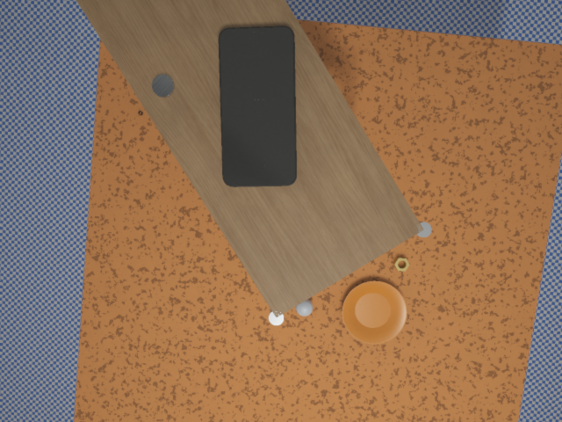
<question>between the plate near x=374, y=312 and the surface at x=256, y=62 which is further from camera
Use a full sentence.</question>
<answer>In terms of distance to the camera, between the plate near x=374, y=312 and the surface at x=256, y=62 the larger belongs to the plate near x=374, y=312.</answer>
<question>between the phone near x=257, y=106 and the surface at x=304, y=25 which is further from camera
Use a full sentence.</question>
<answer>In terms of distance to the camera, between the phone near x=257, y=106 and the surface at x=304, y=25 the larger belongs to the surface at x=304, y=25.</answer>
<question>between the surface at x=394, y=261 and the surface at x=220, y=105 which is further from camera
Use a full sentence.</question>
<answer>In terms of distance to the camera, between the surface at x=394, y=261 and the surface at x=220, y=105 the larger belongs to the surface at x=394, y=261.</answer>
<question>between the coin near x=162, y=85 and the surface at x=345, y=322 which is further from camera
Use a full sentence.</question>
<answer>In terms of distance to the camera, between the coin near x=162, y=85 and the surface at x=345, y=322 the larger belongs to the surface at x=345, y=322.</answer>
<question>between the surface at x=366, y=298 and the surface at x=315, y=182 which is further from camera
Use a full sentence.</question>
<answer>In terms of distance to the camera, between the surface at x=366, y=298 and the surface at x=315, y=182 the larger belongs to the surface at x=366, y=298.</answer>
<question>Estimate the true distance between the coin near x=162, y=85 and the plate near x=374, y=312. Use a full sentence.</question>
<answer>Taking depth into account, the coin near x=162, y=85 and the plate near x=374, y=312 are 71.7 centimeters apart.</answer>
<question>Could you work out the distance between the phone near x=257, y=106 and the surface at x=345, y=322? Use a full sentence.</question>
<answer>The 3D distance between the phone near x=257, y=106 and the surface at x=345, y=322 comes to 64.2 centimeters.</answer>
